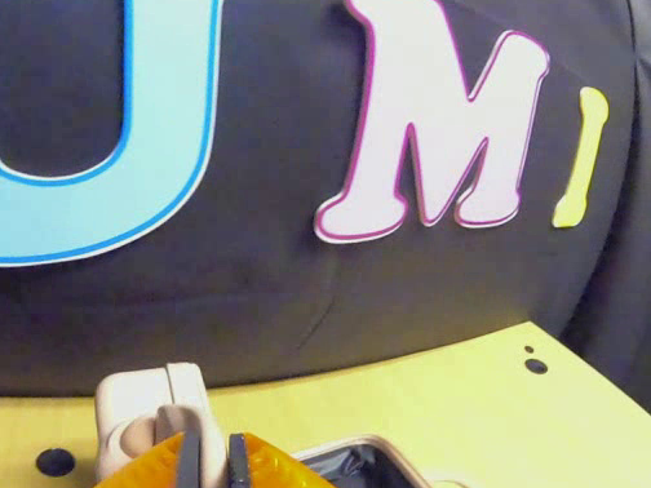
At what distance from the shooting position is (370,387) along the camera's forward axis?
23.65 inches

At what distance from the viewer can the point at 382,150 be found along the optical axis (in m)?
0.366

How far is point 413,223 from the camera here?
44.3 cm

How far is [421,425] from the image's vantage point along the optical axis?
547 millimetres

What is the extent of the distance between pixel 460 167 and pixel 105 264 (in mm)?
363

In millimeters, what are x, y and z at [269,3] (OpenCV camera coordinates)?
(-28, -194, 250)

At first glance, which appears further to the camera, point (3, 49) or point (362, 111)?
point (362, 111)

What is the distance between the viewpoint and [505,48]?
1.244 ft

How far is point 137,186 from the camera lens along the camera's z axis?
0.273m

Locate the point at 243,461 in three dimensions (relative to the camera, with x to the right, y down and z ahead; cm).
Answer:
(-2.1, 7.5, 10.9)

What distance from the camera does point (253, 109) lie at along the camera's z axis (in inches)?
11.43

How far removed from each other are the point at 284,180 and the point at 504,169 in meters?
0.291

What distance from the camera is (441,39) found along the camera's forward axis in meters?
0.334

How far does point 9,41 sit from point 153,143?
13.1cm

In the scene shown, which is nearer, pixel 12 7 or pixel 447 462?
pixel 12 7

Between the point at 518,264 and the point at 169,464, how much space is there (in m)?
0.632

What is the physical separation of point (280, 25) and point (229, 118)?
3.51 inches

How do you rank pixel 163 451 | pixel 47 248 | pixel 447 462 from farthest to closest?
pixel 447 462 > pixel 47 248 > pixel 163 451

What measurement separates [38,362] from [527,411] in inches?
28.16

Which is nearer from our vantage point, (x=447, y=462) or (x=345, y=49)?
(x=345, y=49)

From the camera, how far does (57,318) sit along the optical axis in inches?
12.02

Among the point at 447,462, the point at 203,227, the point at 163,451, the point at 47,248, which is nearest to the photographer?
the point at 163,451

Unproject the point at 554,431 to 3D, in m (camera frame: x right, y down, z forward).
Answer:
(0.406, 0.337, 0.549)
